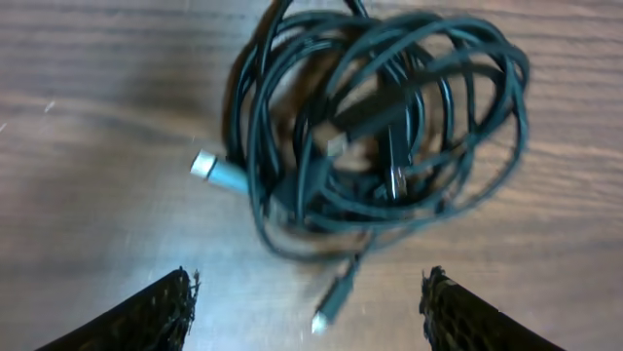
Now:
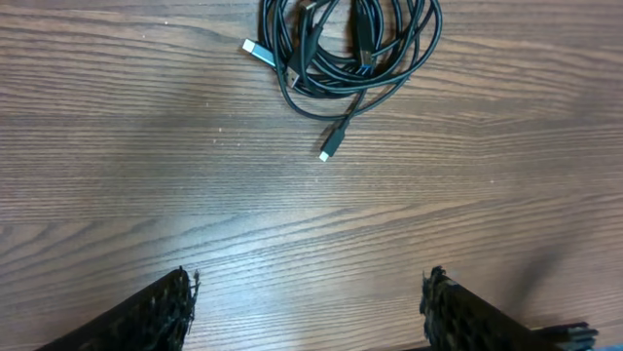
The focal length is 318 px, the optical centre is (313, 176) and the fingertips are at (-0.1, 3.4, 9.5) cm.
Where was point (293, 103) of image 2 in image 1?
[276, 246]
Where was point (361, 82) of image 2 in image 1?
[383, 216]
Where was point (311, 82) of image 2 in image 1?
[310, 222]
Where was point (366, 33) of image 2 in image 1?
[400, 140]
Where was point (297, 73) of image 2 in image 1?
[288, 210]
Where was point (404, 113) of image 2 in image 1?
[433, 240]
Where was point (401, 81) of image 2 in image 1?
[442, 210]
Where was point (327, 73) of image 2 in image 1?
[334, 202]
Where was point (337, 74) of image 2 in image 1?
[348, 202]
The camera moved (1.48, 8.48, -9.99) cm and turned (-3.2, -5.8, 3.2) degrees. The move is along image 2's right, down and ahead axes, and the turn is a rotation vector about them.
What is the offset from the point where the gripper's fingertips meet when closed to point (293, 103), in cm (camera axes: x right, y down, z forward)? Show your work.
Same point in image 1: (276, 246)
Lens distortion: small
Without the rotation = (276, 246) rotated by (3.2, 5.8, -3.2) degrees = (312, 228)
Shift in y = 228 - 103 = 125 px
Pixels from centre = 228 - 176 = 52 px
Depth = (focal length × move down - pixels from centre × move ahead) / shift = (318 × 8.48 - 52 × (-9.99)) / 125 = (2696.64 - (-519.48)) / 125 = 3216.12 / 125 = 25.7 cm
Right of the camera = (x - centre x) × depth / focal length = (293 - 313) × 25.7 / 318 = -1.6 cm
Down from the camera = (y - centre y) × depth / focal length = (103 - 176) × 25.7 / 318 = -5.9 cm
From the fingertips = (right, down, depth) - fingertips = (-1.6, -5.9, 25.7) - (-0.1, 3.4, 9.5) = (-1.5, -9.3, 16.2) cm
Would the fingertips close on that exact spot? no
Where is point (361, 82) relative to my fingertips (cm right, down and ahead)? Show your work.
Same point in image 1: (383, 216)
Lens distortion: small
Without the rotation = (383, 216) rotated by (3.2, 5.8, -3.2) degrees = (419, 194)
Shift in y = 194 - 82 = 112 px
Pixels from centre = 194 - 176 = 18 px
Depth = (focal length × move down - pixels from centre × move ahead) / shift = (318 × 8.48 - 18 × (-9.99)) / 112 = (2696.64 - (-179.82)) / 112 = 2876.46 / 112 = 25.7 cm
Right of the camera = (x - centre x) × depth / focal length = (361 - 313) × 25.7 / 318 = 3.9 cm
Down from the camera = (y - centre y) × depth / focal length = (82 - 176) × 25.7 / 318 = -7.6 cm
From the fingertips = (right, down, depth) - fingertips = (3.9, -7.6, 25.7) - (-0.1, 3.4, 9.5) = (4.0, -11.0, 16.2) cm
Would the fingertips close on that exact spot? no
